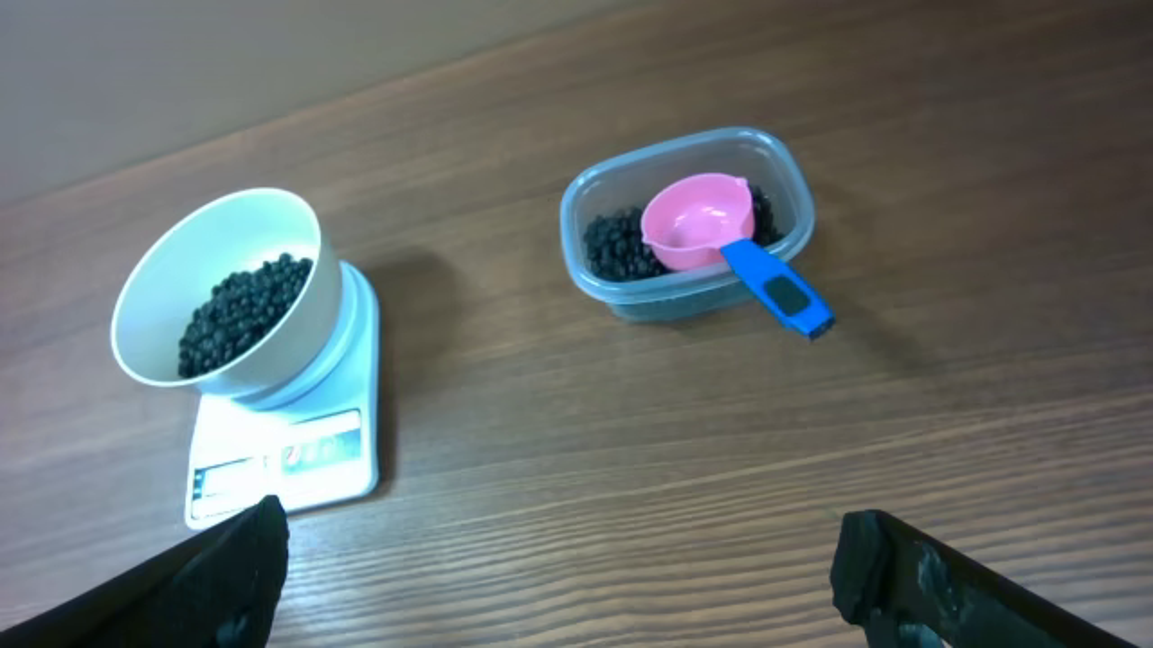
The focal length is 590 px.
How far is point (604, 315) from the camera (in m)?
0.45
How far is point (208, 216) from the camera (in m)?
0.46
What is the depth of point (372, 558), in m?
0.40
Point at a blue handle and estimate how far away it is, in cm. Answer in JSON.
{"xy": [779, 287], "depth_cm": 32.2}
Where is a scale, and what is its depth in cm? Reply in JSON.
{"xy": [285, 438], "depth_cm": 43.3}
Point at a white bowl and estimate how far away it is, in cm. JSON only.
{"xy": [258, 224], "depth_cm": 47.3}
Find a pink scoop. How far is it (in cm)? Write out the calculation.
Position in the image: (698, 215)
Endpoints: (644, 234), (752, 207)
Size in pixels = √((752 − 644)² + (234 − 207)²) = 111 px
True size ≈ 7.4 cm
Depth = focal length × true size ÷ size in pixels = 590 × 7.4 ÷ 111 = 39.3 cm
